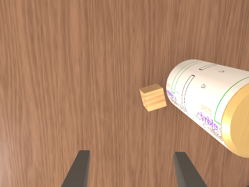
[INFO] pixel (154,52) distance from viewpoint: 252 mm
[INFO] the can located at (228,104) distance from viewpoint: 151 mm
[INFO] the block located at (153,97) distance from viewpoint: 243 mm
